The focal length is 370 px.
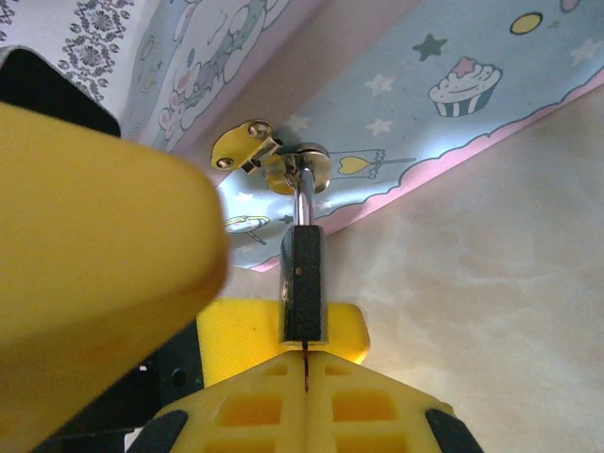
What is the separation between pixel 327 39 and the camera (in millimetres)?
74

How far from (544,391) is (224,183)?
102mm

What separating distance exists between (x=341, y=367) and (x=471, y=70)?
7.4 cm

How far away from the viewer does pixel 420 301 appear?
0.394ft

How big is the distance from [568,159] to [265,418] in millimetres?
99

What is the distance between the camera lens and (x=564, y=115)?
0.10 m

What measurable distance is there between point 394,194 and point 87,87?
0.62 metres

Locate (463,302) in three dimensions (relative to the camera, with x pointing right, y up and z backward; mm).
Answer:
(48, -21, -109)

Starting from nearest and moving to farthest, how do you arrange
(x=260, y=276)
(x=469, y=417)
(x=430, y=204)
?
1. (x=469, y=417)
2. (x=430, y=204)
3. (x=260, y=276)

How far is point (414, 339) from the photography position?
11.8cm

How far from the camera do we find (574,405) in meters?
0.08

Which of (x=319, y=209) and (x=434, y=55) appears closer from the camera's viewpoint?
(x=434, y=55)

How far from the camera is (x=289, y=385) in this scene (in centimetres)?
7.3

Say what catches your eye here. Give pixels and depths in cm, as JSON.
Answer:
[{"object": "thin key blade", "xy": [306, 362], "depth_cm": 8.3}, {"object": "small dark metal padlock", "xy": [304, 288], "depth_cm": 9.1}, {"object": "pale-blue cartoon-printed tin", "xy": [395, 103], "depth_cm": 9.2}]

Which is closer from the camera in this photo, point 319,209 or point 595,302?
point 595,302

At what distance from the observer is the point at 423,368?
11.4 centimetres

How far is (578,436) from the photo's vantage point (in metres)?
0.08

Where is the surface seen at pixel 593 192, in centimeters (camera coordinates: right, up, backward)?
(7.2, 0.9, -9.1)
